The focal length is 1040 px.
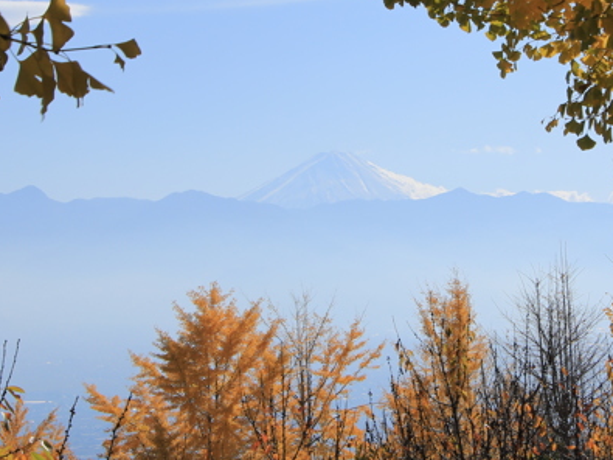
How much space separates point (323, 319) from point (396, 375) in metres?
2.76

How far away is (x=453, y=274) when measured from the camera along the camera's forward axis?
38.6 feet

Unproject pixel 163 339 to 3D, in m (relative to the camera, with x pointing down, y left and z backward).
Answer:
(1.70, 2.24, -17.12)

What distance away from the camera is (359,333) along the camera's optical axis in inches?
610

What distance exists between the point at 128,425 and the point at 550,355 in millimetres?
6123

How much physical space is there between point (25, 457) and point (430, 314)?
3.38 m

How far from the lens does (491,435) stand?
6872mm

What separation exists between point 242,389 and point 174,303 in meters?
2.04

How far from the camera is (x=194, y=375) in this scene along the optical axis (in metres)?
16.6

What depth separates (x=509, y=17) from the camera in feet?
17.0

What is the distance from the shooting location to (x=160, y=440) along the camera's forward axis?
1568 centimetres

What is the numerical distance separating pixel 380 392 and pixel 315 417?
2.33 feet

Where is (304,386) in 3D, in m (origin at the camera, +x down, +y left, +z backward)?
(1.00, 0.00, -6.92)

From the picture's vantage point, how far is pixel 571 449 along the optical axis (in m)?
8.27

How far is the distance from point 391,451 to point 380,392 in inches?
45.7

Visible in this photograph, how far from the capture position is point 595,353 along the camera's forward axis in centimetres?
1795

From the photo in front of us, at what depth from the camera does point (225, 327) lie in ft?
57.3

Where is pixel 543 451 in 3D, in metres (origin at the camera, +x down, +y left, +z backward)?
(1.83, -1.99, -8.82)
